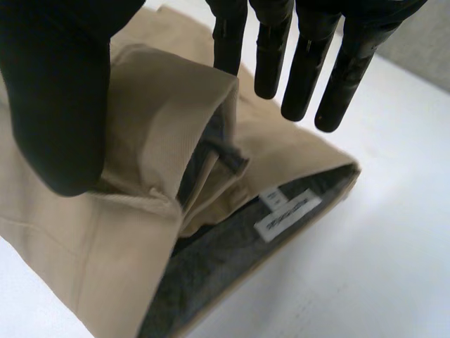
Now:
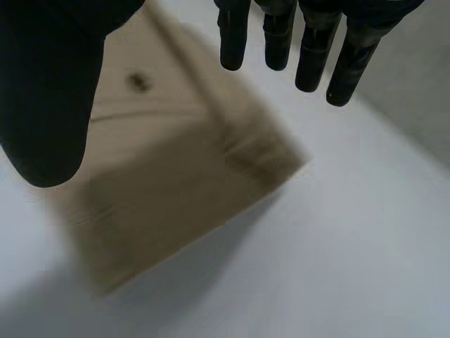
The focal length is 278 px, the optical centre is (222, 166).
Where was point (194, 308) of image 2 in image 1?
out of view
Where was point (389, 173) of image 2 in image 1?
out of view
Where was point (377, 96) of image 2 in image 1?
out of view
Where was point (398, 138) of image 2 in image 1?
out of view
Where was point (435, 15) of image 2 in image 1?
out of view
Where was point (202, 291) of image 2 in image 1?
out of view
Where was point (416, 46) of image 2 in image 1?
out of view
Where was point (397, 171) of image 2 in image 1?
out of view
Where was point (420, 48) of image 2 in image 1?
out of view
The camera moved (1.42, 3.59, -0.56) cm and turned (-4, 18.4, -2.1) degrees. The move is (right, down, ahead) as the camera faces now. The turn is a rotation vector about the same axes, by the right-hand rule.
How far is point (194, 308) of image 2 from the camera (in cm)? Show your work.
Same point in image 1: out of view, so can't triangulate
Estimated depth ~ 28.7 cm
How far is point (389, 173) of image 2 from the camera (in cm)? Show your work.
Same point in image 1: out of view, so can't triangulate
Estimated depth ~ 47.4 cm
